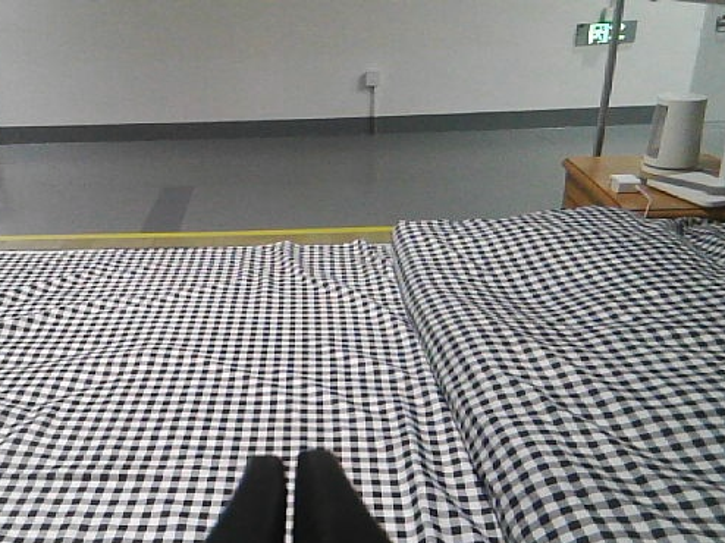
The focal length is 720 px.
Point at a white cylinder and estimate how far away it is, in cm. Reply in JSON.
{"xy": [674, 147], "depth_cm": 180.9}
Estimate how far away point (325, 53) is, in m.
4.493
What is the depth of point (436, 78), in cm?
455.7
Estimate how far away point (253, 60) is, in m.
4.516
